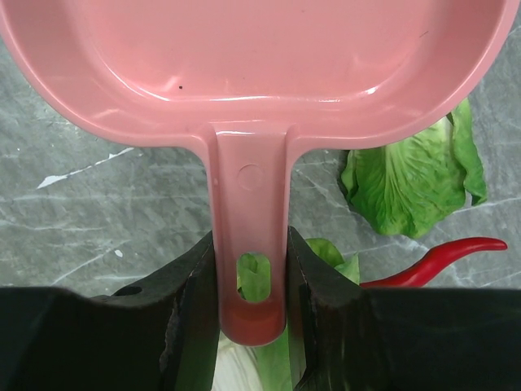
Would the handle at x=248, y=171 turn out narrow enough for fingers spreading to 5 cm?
yes

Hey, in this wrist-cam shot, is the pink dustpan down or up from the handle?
up

